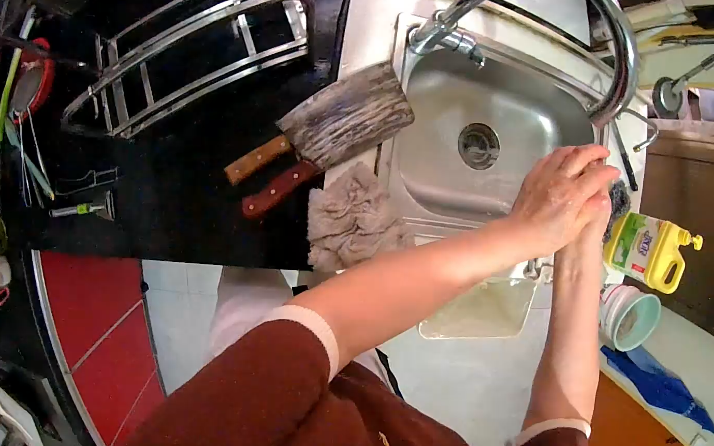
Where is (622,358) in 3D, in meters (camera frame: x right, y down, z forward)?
(1.564, 0.739, 1.252)

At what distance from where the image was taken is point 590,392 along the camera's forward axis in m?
0.263

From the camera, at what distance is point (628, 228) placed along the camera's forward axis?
20.63 inches

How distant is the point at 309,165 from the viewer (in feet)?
1.521

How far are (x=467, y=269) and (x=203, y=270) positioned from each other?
1244mm

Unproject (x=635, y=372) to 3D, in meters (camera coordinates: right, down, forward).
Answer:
(1.542, 0.765, 1.096)

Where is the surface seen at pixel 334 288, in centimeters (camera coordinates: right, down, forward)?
(-2.0, 5.6, 27.0)

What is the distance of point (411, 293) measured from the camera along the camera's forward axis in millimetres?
278

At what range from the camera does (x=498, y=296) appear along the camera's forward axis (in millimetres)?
749

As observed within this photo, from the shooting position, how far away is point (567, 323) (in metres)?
0.289

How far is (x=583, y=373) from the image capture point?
26.8cm

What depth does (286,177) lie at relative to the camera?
0.459 meters

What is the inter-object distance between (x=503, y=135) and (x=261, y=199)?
550 millimetres

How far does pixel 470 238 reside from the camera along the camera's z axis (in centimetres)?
30.2
